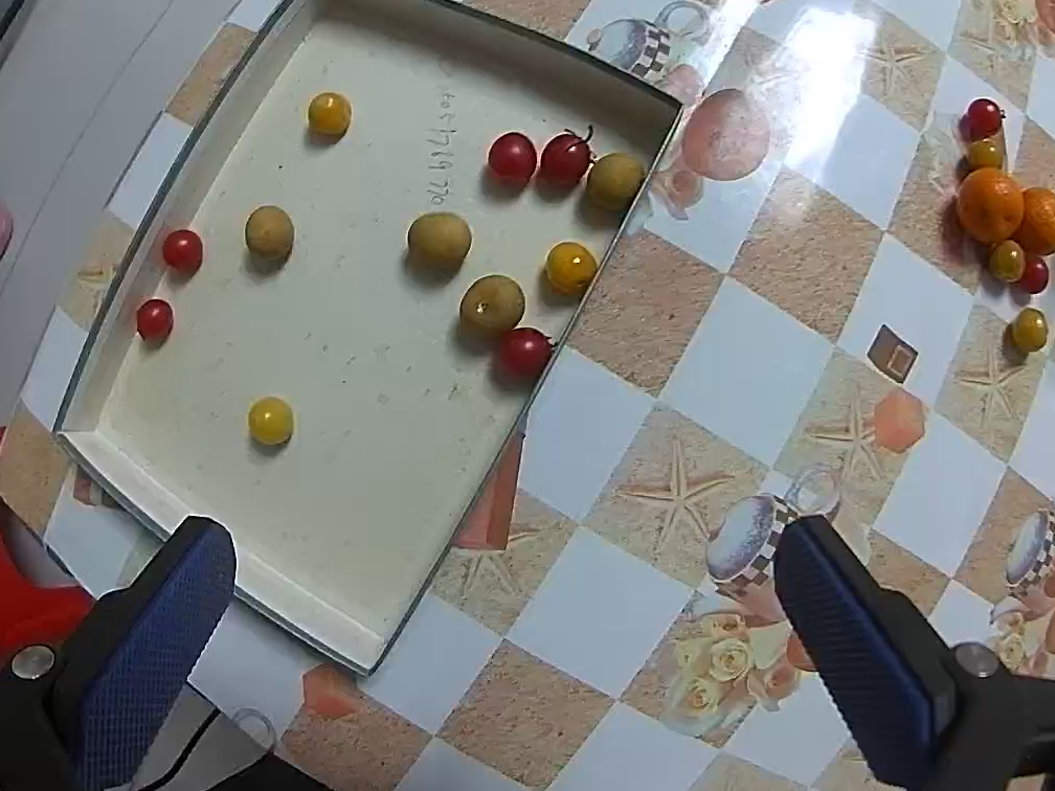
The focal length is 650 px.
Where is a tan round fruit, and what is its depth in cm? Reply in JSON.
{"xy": [440, 236], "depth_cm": 27.6}
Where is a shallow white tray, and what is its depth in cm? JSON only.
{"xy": [340, 520], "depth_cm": 28.7}
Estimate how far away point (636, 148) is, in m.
0.290
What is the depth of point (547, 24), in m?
0.306
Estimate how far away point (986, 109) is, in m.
0.257
